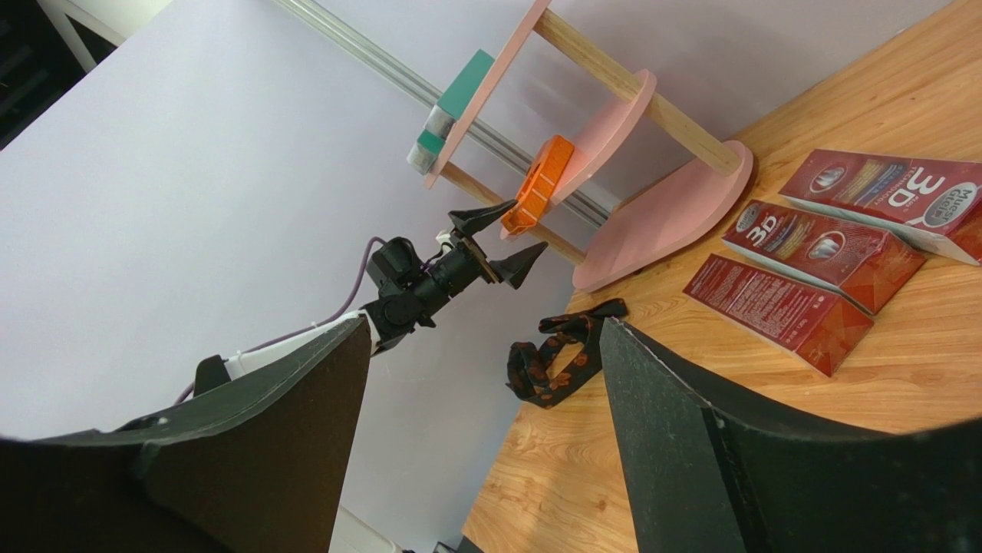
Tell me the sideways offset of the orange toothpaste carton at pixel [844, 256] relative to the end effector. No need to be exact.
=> About 29 cm to the right, I think.
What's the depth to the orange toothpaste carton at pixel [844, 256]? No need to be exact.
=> It's roughly 39 cm from the lens.
